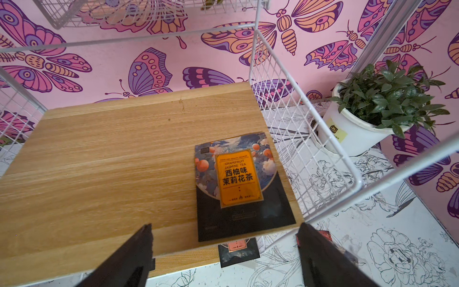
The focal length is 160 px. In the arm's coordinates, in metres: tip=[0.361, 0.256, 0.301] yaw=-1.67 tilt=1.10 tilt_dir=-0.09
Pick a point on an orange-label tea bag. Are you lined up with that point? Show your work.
Orange-label tea bag: pixel (238, 179)
Where the gripper would land, going straight down: (227, 241)
Gap right in the picture ≈ 0.010 m
Gap up in the picture ≈ 0.048 m
Picture right, in the arm's axes = (cos(yaw), sin(yaw)) = (cos(-1.67), sin(-1.67)) = (-0.099, -0.995)
Picture up, in the arm's axes = (-sin(yaw), cos(yaw)) = (0.995, -0.099)
Move = gap right · picture right + gap up · picture up = 0.010 · (-0.099, -0.995) + 0.048 · (0.995, -0.099) = (0.047, -0.015) m
New position = tip + move = (0.361, 0.256) + (0.047, -0.015) = (0.408, 0.241) m
Distance to move = √(0.047² + (-0.015)²) = 0.049 m
Lined up (within 0.02 m)? 0.049 ≥ 0.02, so no
